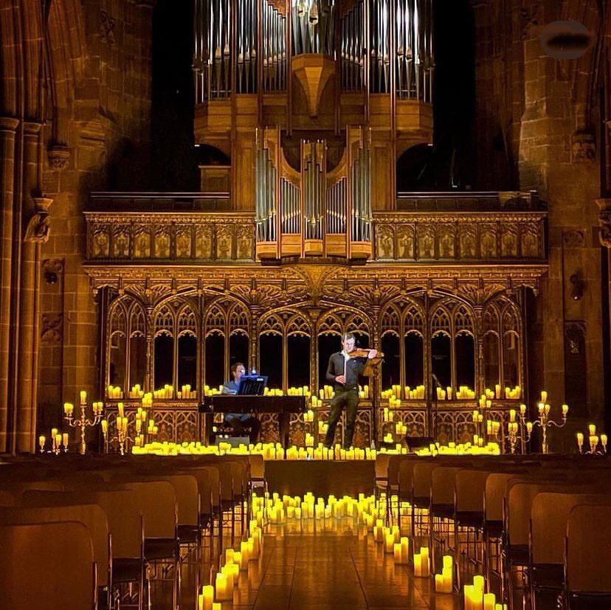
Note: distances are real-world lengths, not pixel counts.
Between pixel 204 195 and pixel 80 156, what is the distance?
2824mm

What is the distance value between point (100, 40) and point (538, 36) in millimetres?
9204

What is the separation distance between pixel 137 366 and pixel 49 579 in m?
17.6

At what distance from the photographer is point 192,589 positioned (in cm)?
852

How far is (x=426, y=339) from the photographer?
69.8ft

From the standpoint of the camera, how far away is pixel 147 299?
2136cm

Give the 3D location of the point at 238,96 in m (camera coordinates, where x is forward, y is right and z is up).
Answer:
(21.84, -1.38, 4.31)

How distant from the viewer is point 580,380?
21.1 m

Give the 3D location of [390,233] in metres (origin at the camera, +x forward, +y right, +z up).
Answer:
(20.94, 1.68, 1.42)

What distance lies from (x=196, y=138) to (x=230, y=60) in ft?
5.74

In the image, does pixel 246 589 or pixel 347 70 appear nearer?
pixel 246 589

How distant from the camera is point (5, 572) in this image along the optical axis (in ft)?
14.8

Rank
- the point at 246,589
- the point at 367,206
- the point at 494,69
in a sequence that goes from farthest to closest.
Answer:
the point at 494,69, the point at 367,206, the point at 246,589

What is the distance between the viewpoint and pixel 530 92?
22.2m

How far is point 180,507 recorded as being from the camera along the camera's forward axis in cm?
802

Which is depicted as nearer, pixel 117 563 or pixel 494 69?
pixel 117 563

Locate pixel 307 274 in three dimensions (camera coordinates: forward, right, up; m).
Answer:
(20.25, 0.04, 0.59)

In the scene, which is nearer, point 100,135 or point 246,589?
point 246,589

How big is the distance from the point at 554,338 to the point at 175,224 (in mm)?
7856

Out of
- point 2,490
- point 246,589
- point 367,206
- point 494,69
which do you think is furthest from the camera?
point 494,69

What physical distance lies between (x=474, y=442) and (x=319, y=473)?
5654 millimetres

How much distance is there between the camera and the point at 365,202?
793 inches

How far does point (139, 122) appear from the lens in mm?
23922
